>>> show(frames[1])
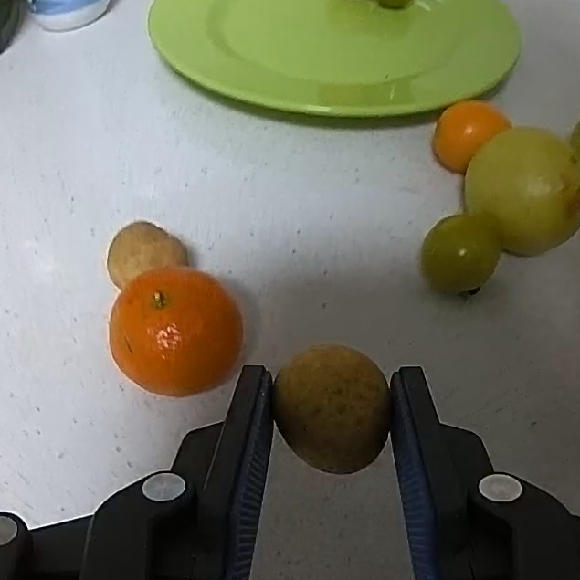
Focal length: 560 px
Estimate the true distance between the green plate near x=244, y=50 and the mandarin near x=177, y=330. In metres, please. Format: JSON {"value_m": 0.20}
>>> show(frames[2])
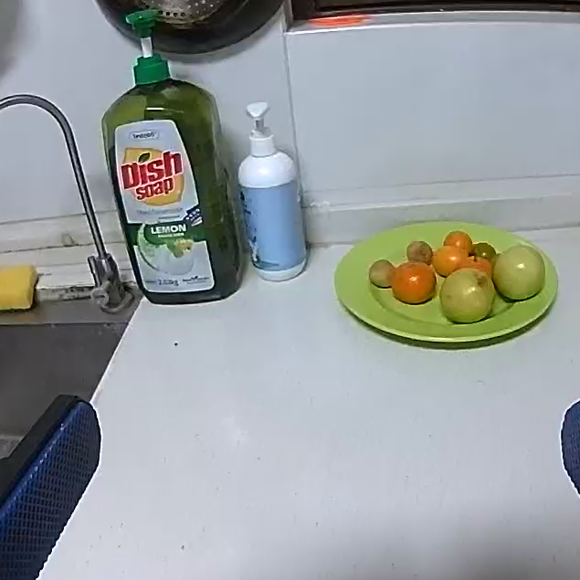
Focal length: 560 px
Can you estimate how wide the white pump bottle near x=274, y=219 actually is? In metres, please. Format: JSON {"value_m": 0.06}
